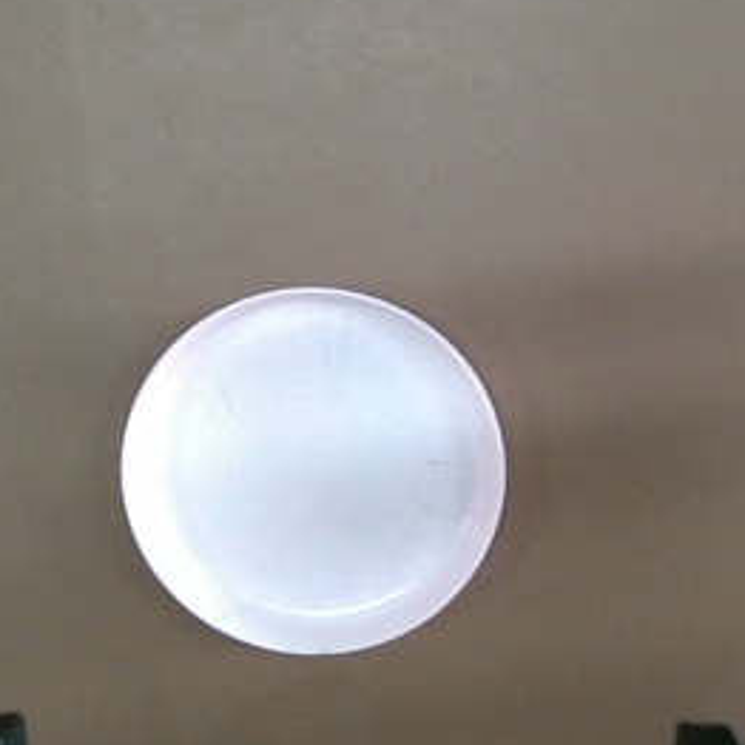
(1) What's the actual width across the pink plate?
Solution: ~18.7cm.
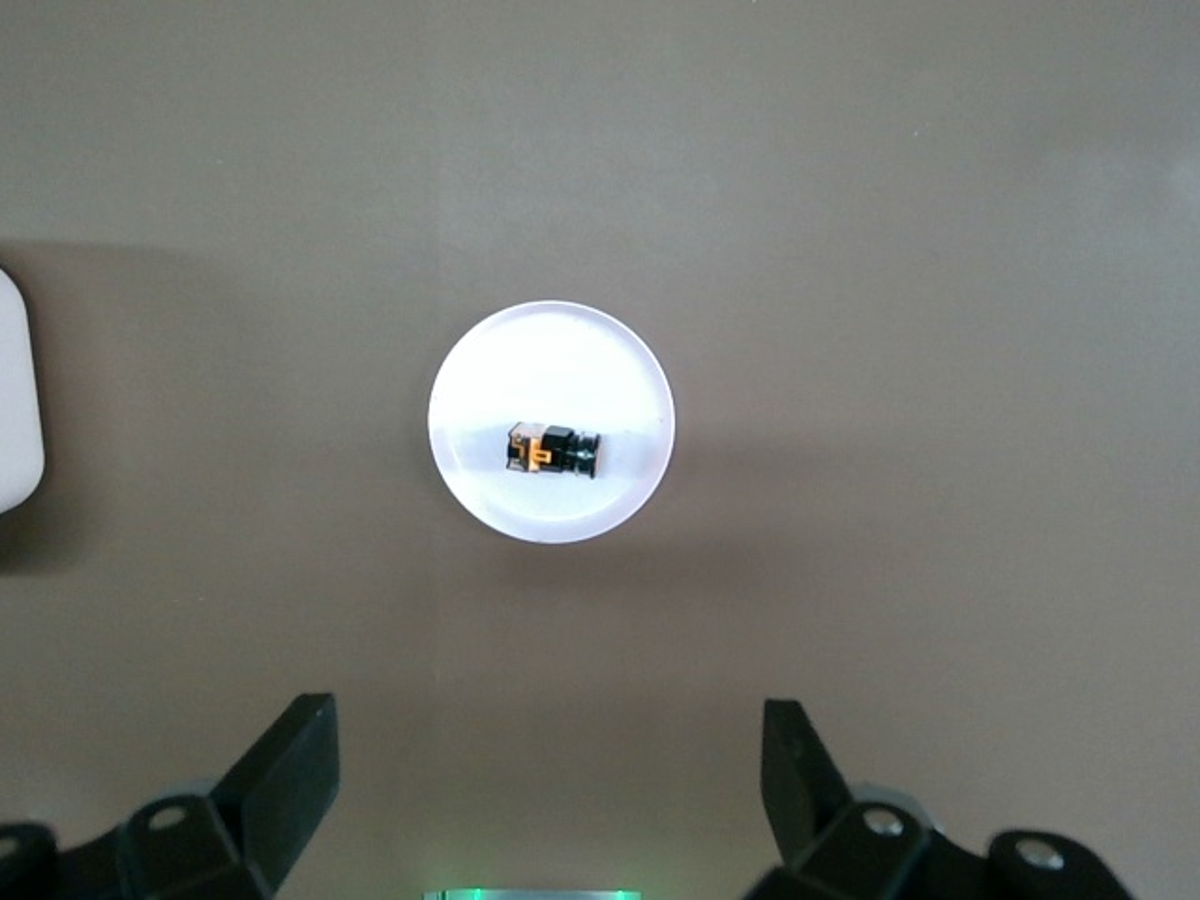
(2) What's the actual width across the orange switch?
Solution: ~3.3cm.
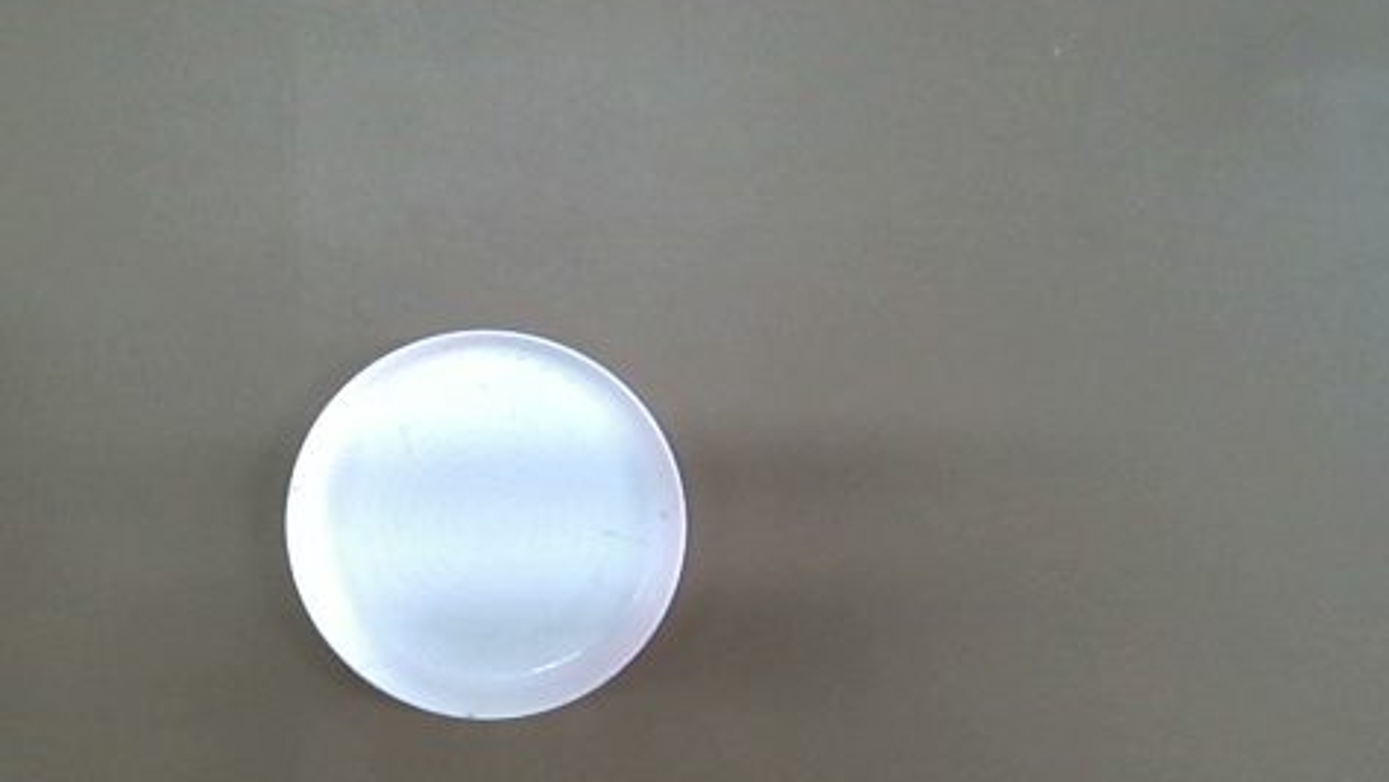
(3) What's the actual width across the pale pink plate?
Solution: ~18.8cm.
